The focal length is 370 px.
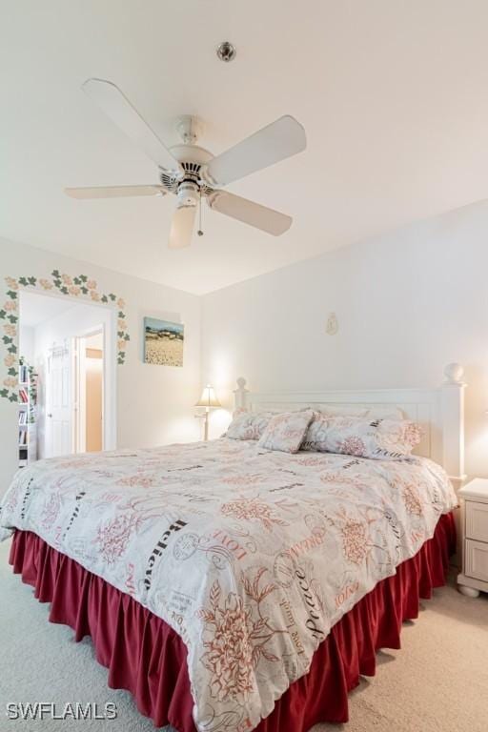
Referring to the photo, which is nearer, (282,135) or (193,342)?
(282,135)

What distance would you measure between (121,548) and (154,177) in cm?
209

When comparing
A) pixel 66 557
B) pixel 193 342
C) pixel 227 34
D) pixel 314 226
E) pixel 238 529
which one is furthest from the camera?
pixel 193 342

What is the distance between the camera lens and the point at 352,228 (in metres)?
2.98

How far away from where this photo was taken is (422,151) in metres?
2.04

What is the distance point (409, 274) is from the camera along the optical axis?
9.57ft

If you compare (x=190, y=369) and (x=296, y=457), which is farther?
(x=190, y=369)

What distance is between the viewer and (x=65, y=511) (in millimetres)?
1656

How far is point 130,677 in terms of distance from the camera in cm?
130

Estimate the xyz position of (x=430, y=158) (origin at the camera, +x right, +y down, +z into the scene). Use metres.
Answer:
(1.06, -1.18, 2.11)

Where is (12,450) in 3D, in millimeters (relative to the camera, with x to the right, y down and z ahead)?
(-1975, 721, 3164)

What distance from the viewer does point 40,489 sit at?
6.32 feet

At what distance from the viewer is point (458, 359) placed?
2.63 metres

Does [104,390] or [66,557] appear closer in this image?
[66,557]

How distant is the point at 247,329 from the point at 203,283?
0.77m

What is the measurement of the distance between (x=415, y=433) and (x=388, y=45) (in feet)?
6.79

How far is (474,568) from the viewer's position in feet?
6.78

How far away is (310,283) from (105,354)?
2305 mm

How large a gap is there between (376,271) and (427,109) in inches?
56.9

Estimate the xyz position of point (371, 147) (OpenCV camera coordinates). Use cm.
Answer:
(69, -119, 202)

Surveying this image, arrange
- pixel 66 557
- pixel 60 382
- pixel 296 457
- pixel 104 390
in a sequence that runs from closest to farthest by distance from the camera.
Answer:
pixel 66 557 < pixel 296 457 < pixel 104 390 < pixel 60 382

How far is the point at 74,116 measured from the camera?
1.82 meters

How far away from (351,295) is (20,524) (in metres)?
2.90
